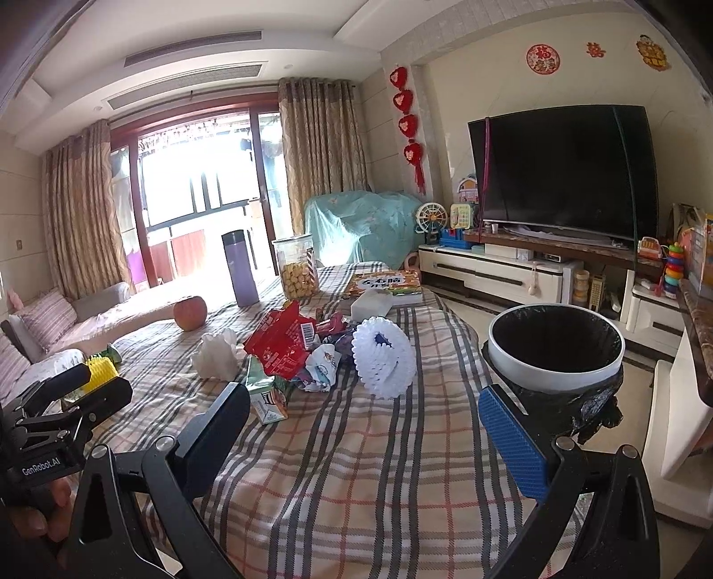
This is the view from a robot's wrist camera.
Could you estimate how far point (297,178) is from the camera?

roughly 96.3in

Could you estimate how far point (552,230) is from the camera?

roughly 49.3in

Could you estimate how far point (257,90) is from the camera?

roughly 79.5in

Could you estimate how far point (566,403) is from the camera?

roughly 8.1in

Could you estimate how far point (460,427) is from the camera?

roughly 8.8in

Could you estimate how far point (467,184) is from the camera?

roughly 72.2in

